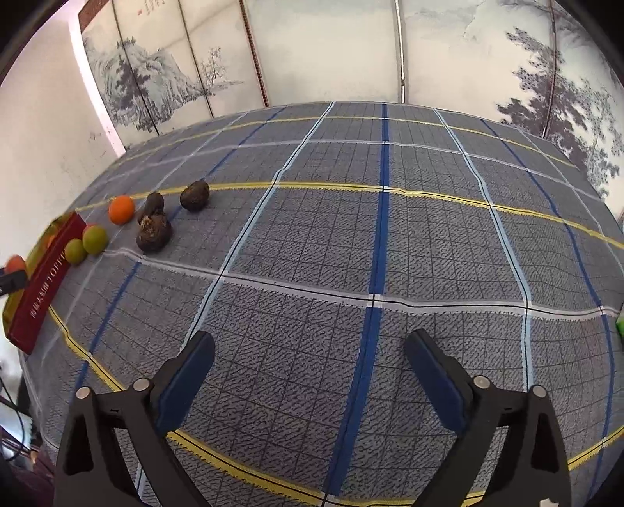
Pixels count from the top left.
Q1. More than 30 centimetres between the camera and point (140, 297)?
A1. Nope.

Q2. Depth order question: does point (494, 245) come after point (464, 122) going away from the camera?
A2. Nope.

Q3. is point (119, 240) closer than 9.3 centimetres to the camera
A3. Nope.

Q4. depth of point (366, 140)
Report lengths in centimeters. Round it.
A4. 27

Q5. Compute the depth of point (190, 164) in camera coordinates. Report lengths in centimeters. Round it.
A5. 31

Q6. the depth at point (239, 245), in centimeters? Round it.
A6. 18

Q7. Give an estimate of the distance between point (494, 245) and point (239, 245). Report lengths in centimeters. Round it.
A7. 20

